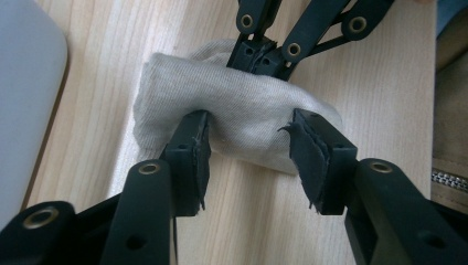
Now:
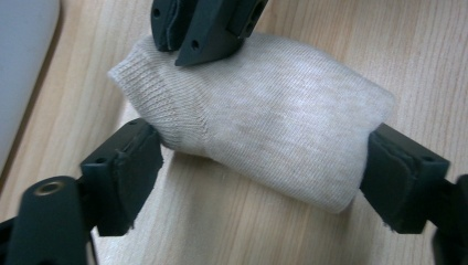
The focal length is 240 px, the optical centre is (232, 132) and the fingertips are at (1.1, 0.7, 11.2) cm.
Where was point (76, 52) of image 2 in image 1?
[82, 87]
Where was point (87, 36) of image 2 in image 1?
[91, 74]
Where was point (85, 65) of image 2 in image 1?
[90, 97]
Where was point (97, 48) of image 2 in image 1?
[100, 82]
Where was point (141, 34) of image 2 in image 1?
[135, 70]
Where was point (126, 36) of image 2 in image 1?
[123, 73]
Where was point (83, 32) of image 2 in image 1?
[87, 71]
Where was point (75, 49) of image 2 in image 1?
[81, 84]
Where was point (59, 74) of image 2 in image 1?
[69, 105]
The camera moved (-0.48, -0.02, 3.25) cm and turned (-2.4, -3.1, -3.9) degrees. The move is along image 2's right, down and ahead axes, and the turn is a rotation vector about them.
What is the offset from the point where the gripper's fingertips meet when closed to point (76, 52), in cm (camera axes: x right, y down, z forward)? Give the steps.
In image 1: (82, 87)
Lens distortion: small
Without the rotation = (82, 87) rotated by (2.4, 3.1, 3.9) degrees = (102, 69)
Disparity in x = 102 − 76 = 26 px
Pixels from centre = 102 − 232 = -130 px
Depth = (focal length × move right − pixels from centre × move ahead) ÷ disparity = (240 × (-0.48) − (-130) × 3.25) ÷ 26 = (-115.2 − (-422.5)) ÷ 26 = 307.3 ÷ 26 = 11.8 cm
Right of the camera = (x − centre x) × depth ÷ focal length = (76 − 232) × 11.8 ÷ 240 = -7.7 cm
Down from the camera = (y − centre y) × depth ÷ focal length = (52 − 132) × 11.8 ÷ 240 = -3.9 cm
Offset = (right, down, depth) − fingertips = (-7.7, -3.9, 11.8) − (1.1, 0.7, 11.2) = (-8.8, -4.6, 0.6) cm
Between the fingers? no
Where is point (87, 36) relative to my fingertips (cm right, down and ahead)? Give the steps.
In image 1: (91, 74)
Lens distortion: small
Without the rotation = (91, 74) rotated by (2.4, 3.1, 3.9) degrees = (111, 56)
Disparity in x = 111 − 87 = 24 px
Pixels from centre = 111 − 232 = -121 px
Depth = (focal length × move right − pixels from centre × move ahead) ÷ disparity = (240 × (-0.48) − (-121) × 3.25) ÷ 24 = (-115.2 − (-393.25)) ÷ 24 = 278.05 ÷ 24 = 11.6 cm
Right of the camera = (x − centre x) × depth ÷ focal length = (87 − 232) × 11.6 ÷ 240 = -7.0 cm
Down from the camera = (y − centre y) × depth ÷ focal length = (36 − 132) × 11.6 ÷ 240 = -4.6 cm
Offset = (right, down, depth) − fingertips = (-7.0, -4.6, 11.6) − (1.1, 0.7, 11.2) = (-8.1, -5.3, 0.4) cm
Between the fingers? no
